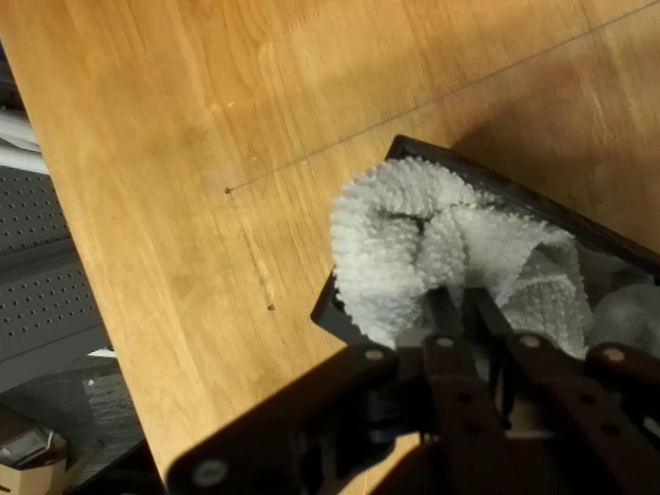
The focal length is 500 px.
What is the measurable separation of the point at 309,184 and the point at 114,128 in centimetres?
15.8

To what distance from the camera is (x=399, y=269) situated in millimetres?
161

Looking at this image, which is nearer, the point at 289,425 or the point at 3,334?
the point at 289,425

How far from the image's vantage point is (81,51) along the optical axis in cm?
38.2

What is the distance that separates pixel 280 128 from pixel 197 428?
0.783 feet

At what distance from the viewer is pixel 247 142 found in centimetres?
34.5

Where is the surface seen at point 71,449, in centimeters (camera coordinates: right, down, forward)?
(-85.1, 66.9, 173.0)

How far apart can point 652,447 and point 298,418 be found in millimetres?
61

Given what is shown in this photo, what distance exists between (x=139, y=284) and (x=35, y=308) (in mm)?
721

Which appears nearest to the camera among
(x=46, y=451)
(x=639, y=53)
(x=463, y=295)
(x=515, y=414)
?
(x=515, y=414)

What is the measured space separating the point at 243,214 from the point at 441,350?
25.3 centimetres

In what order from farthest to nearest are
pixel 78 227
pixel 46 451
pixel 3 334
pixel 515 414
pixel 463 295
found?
pixel 46 451, pixel 3 334, pixel 78 227, pixel 463 295, pixel 515 414

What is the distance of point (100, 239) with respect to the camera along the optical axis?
40.4 cm

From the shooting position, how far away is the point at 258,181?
0.346m

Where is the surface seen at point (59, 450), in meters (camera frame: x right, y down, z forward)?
(-0.878, 0.664, 1.712)

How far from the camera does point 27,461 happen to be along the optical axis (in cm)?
165.2

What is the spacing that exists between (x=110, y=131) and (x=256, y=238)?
0.139m

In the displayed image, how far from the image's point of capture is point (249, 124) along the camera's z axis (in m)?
0.342

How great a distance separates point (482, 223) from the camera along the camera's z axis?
164 millimetres

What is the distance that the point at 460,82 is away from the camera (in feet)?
0.946

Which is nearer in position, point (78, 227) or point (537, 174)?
point (537, 174)

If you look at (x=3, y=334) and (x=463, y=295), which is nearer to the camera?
(x=463, y=295)

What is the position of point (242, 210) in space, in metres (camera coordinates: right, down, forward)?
(-0.060, -0.025, 0.354)
